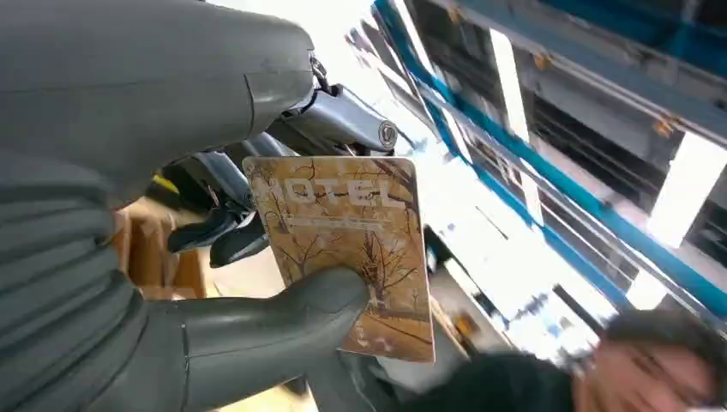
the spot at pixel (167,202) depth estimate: 22 in.
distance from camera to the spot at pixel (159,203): 22 in.
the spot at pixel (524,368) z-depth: 24 in.
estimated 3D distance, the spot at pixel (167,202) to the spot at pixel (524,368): 25 in.
